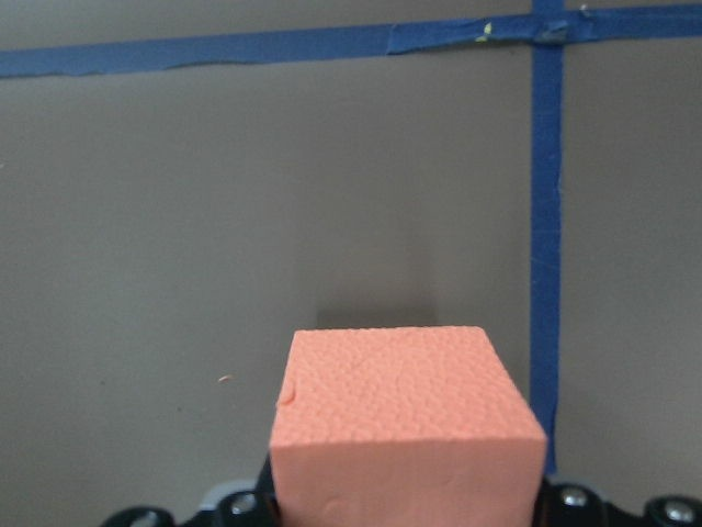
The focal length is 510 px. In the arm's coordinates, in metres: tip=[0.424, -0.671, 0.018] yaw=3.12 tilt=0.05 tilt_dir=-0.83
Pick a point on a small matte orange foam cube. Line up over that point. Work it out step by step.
Small matte orange foam cube: pixel (406, 427)
Where the gripper would land: (389, 424)
Error right in the image: about 0.001 m
Error up in the image: about 0.028 m
Image right, in the arm's axes = (cos(yaw), sin(yaw)) = (cos(3.12), sin(3.12)) = (-1.000, 0.022)
Image up, in the arm's axes = (-sin(yaw), cos(yaw)) = (-0.022, -1.000)
Move = error right * image right + error up * image up = 0.001 * (-1.000, 0.022) + 0.028 * (-0.022, -1.000) = (-0.002, -0.028) m
Target = tip + move = (0.424, -0.671) + (-0.002, -0.028) = (0.422, -0.699) m
Length of the move = sqrt((-0.002)^2 + (-0.028)^2) = 0.028 m
Lined up already (within 0.02 m)? 0.028 >= 0.02, so no
